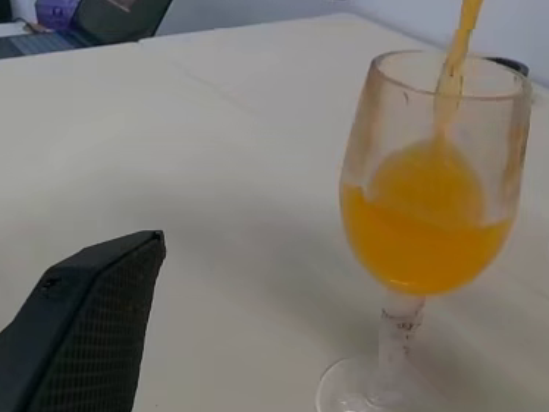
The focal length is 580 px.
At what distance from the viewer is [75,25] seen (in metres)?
1.13

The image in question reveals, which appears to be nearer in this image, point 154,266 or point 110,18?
point 154,266

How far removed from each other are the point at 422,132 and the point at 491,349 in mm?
171

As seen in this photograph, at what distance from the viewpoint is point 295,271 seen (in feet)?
1.21

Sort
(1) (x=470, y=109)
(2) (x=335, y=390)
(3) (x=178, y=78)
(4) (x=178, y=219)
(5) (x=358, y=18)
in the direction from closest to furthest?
(1) (x=470, y=109)
(2) (x=335, y=390)
(4) (x=178, y=219)
(3) (x=178, y=78)
(5) (x=358, y=18)

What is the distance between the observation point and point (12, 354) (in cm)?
6.6

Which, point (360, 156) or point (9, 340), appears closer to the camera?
point (9, 340)

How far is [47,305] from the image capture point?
0.07 meters

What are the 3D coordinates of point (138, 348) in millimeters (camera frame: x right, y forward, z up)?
(-21, 92, -22)

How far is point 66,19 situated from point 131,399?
1.21 metres

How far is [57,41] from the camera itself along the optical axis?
108.5 centimetres

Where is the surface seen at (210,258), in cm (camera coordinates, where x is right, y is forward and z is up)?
(-4.0, 37.5, -3.4)

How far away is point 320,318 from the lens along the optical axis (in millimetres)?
334

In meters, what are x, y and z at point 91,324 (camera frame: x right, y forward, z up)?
(-0.023, 0.074, -0.015)

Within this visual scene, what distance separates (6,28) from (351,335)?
111.5 centimetres

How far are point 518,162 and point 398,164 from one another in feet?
0.16

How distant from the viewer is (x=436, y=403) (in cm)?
28.5

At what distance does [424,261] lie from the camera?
0.22 m

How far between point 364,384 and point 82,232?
21.2cm

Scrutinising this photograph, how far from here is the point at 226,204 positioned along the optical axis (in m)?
0.43

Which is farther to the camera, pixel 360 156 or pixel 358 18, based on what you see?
pixel 358 18

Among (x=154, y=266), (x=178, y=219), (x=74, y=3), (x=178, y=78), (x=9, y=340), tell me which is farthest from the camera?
(x=74, y=3)

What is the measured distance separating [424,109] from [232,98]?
1.411 ft
